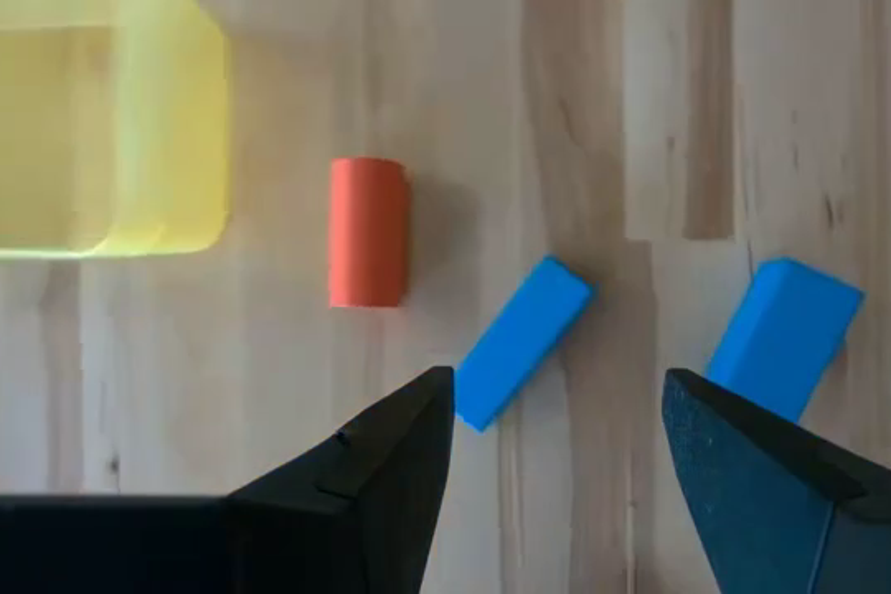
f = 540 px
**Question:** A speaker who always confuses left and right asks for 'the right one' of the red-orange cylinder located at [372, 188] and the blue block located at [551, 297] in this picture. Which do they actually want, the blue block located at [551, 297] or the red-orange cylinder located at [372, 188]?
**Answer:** The red-orange cylinder.

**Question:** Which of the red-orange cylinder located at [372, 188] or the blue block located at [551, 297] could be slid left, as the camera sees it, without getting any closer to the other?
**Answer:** The red-orange cylinder.

